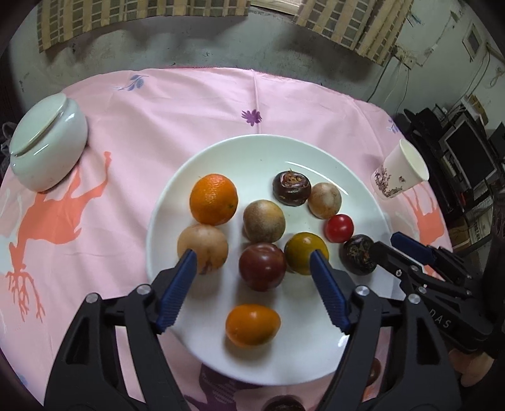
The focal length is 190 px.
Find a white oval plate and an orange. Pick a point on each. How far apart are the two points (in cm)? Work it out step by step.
White oval plate: at (307, 347), depth ≈ 14.0 cm
Orange: at (213, 199), depth ≈ 15.4 cm
Gap across the image ≈ 16.3 cm
Depth gap = 15.4 - 14.0 = 1.4 cm
Distance = √(gap across the image² + depth gap²) = √(16.3² + 1.4²) = 16.4 cm
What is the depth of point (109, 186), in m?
0.173
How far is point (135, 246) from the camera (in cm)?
15.5
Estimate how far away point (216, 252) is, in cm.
14.4
